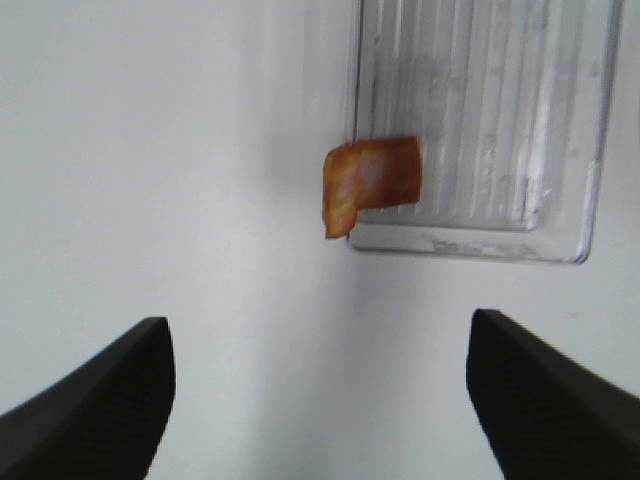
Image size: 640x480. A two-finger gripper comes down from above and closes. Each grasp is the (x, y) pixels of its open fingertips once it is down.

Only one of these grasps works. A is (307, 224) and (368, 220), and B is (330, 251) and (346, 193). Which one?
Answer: A

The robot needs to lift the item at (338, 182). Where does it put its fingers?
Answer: [[298, 185], [379, 188]]

